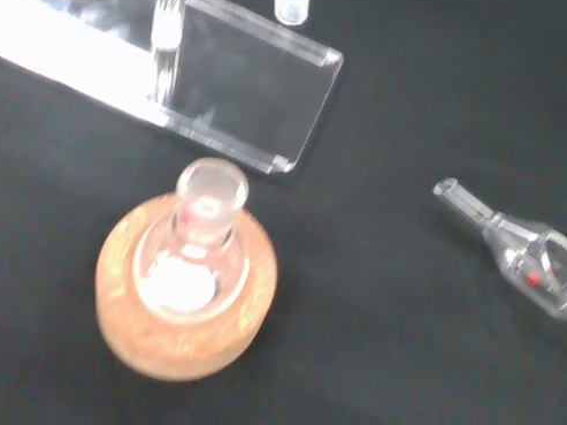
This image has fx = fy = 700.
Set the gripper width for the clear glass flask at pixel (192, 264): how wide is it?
4.5 centimetres.
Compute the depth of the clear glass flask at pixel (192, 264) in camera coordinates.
30.3 centimetres.
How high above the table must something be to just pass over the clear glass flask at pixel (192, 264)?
8.9 centimetres.
